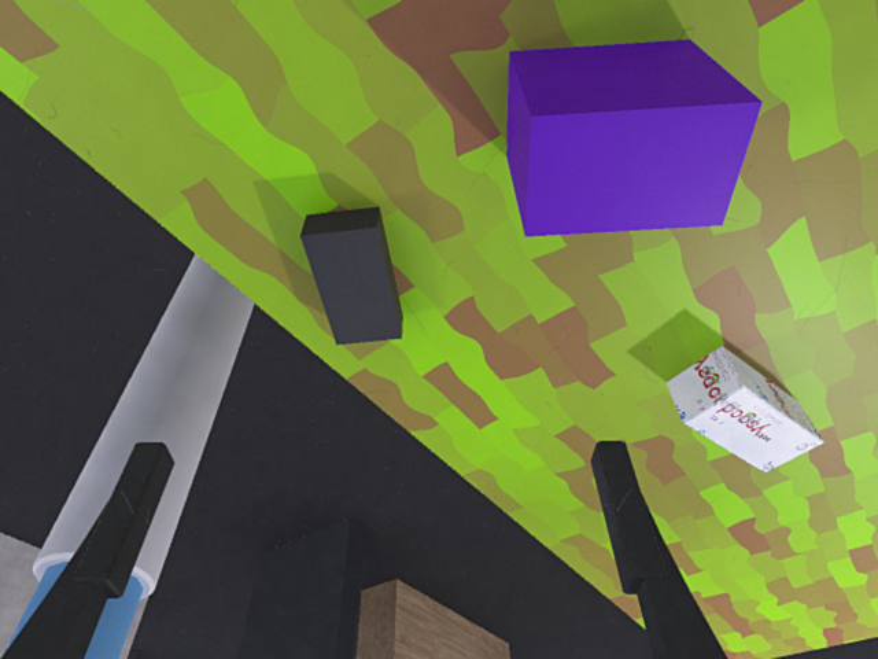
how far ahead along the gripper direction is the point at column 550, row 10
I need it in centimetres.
about 14.8 centimetres
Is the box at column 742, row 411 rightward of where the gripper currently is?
yes
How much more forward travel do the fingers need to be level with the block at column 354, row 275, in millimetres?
about 131 millimetres
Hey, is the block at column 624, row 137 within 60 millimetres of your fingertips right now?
no
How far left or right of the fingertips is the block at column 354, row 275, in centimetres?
2.4 centimetres to the left
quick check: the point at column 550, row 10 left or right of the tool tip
right
